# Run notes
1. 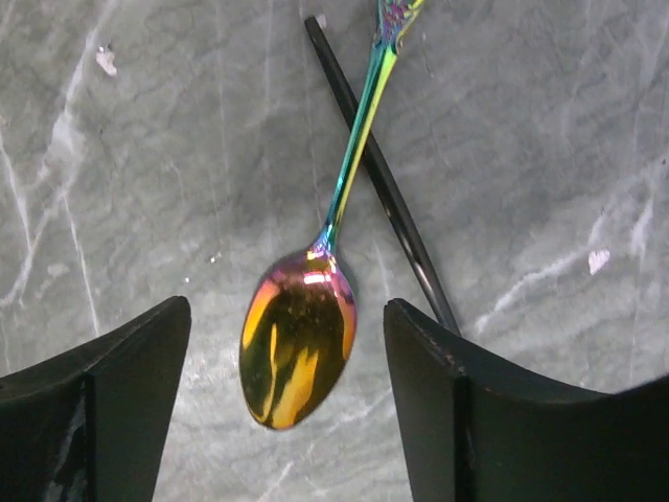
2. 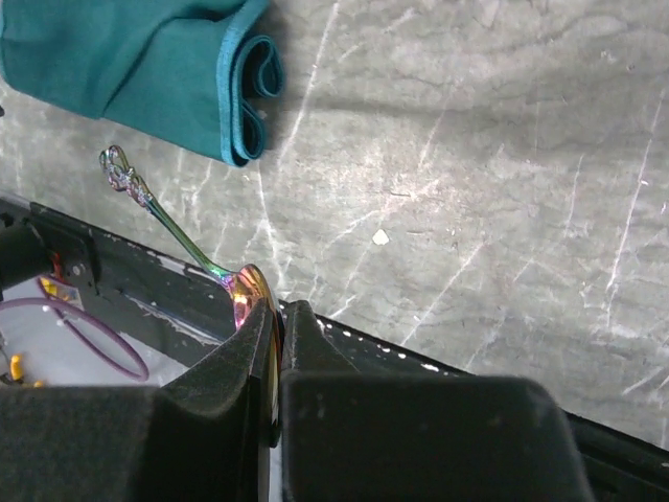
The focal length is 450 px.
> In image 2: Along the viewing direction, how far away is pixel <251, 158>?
About 28.0 centimeters.
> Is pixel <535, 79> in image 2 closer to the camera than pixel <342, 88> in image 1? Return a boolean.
False
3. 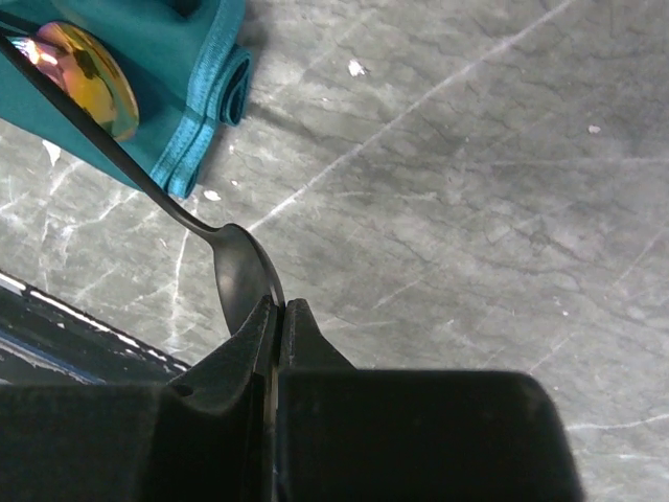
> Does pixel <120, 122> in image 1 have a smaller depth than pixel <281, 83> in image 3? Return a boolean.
True
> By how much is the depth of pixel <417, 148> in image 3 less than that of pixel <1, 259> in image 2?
24.1 centimeters.
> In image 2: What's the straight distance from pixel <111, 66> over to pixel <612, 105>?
About 29.7 centimeters.
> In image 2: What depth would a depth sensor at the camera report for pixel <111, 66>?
About 30.1 centimeters.
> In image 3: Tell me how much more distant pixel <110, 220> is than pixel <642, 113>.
About 6.6 centimeters.
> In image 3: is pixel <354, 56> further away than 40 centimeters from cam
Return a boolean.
False
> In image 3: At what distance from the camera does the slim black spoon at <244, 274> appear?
About 16.0 centimeters.
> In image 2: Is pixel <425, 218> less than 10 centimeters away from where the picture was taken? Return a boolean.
False
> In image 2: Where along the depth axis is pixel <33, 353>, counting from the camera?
About 68.3 centimeters.
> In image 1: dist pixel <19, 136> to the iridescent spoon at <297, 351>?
About 13.3 centimeters.
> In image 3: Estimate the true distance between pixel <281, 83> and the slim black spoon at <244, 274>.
About 8.7 centimeters.
